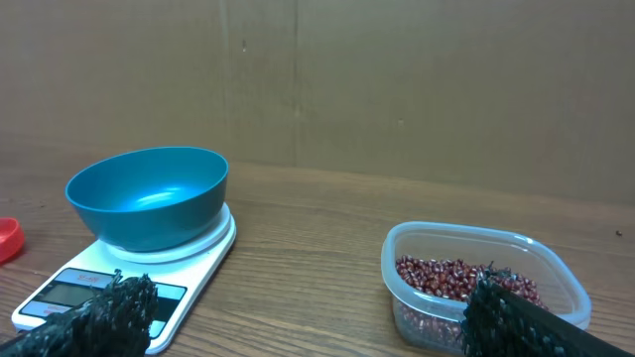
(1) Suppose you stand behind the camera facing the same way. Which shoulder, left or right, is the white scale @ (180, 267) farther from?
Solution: right
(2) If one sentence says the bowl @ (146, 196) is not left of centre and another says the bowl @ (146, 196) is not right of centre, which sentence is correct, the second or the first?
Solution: the second
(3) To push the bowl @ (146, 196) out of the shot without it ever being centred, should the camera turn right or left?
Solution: right
